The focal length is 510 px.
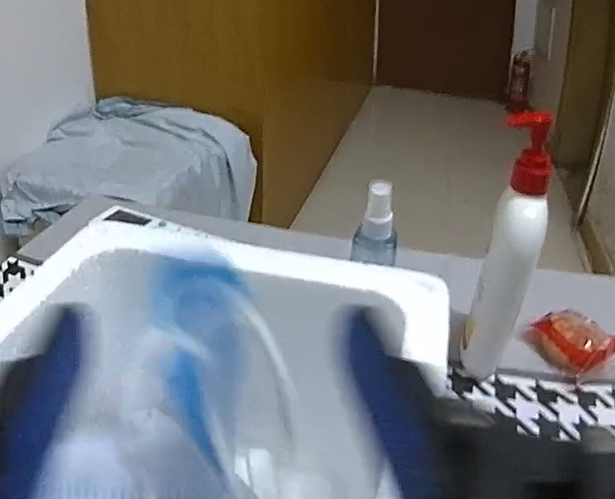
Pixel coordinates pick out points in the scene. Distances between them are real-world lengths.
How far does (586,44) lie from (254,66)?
196.0 centimetres

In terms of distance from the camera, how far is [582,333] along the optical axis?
387mm

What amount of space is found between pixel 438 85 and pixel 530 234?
12.064 ft

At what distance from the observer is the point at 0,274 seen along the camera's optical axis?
0.448 metres

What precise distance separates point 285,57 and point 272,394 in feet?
4.908

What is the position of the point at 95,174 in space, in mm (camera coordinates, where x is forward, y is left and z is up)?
(1170, 521, 182)

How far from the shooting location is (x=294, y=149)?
1861 mm

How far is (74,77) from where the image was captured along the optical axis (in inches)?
55.33

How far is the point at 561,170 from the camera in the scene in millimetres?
2585

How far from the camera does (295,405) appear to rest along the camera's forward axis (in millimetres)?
246

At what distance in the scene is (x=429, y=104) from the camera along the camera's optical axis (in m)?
3.452

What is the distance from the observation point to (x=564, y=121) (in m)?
2.523

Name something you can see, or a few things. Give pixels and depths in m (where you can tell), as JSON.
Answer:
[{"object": "white foam box", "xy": [419, 305], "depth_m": 0.202}, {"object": "blue mask", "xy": [187, 365]}]

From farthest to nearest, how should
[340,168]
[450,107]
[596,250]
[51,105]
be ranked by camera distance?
[450,107], [340,168], [596,250], [51,105]

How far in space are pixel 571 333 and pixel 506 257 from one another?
130 millimetres

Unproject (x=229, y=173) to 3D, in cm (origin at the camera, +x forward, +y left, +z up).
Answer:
(138.1, 21.5, 21.0)

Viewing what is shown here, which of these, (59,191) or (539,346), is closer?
(539,346)

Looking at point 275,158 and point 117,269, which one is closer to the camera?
point 117,269
